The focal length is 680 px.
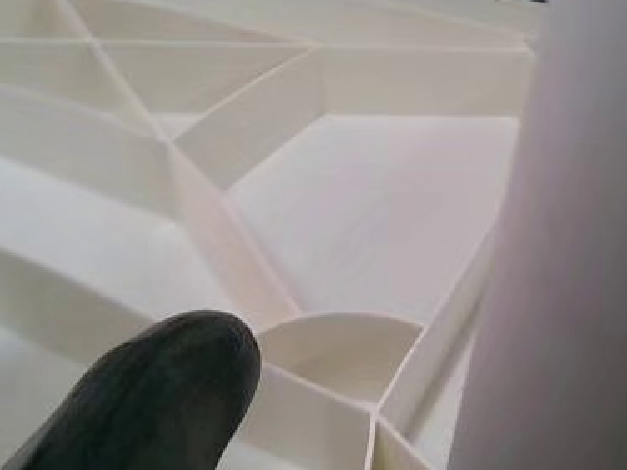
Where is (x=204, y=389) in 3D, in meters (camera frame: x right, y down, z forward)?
(-0.013, 0.018, 0.081)

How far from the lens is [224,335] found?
0.090m

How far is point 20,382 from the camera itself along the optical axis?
153 millimetres

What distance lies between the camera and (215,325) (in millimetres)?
91

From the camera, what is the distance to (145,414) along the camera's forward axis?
0.072 meters

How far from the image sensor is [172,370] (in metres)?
0.078

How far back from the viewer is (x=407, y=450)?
12.0 centimetres

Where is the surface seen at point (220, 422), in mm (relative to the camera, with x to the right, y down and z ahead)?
(-11, 23, 84)

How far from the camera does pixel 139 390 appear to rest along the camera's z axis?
74 mm

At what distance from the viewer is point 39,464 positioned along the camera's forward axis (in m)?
0.065

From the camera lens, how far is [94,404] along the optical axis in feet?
0.236
